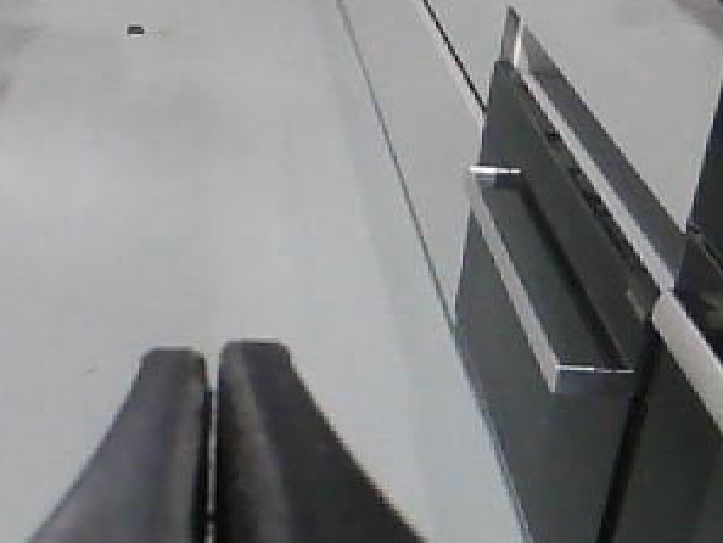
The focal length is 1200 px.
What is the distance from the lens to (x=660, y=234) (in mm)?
1007

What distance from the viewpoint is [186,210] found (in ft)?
7.116

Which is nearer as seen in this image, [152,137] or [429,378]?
[429,378]

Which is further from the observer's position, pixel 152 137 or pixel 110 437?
pixel 152 137

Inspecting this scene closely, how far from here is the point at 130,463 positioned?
0.308 ft

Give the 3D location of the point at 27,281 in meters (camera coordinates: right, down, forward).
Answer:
(-0.533, 0.019, 1.896)

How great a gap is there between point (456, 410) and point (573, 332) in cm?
54.7

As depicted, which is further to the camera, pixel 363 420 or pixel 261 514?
pixel 363 420

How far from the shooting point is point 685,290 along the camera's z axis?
949 mm

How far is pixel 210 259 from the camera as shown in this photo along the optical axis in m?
2.026

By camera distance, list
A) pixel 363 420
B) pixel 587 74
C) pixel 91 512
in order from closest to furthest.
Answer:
pixel 91 512 → pixel 587 74 → pixel 363 420

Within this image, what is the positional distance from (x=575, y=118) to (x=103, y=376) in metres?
0.802

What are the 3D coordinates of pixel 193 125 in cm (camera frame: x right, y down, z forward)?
(-35.3, -30.7, 251.4)

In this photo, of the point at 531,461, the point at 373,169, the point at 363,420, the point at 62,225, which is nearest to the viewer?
the point at 531,461

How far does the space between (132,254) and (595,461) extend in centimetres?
104.7

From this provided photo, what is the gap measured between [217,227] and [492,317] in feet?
2.329

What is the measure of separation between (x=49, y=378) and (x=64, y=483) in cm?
22.1

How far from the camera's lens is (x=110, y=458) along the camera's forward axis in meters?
0.092

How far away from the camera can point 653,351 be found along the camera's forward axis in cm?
102.2

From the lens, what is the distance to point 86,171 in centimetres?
226.9

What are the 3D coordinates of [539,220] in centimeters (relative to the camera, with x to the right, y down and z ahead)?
(19.7, -5.9, 138.4)

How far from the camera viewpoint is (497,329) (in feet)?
5.045

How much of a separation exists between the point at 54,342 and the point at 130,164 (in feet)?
2.077
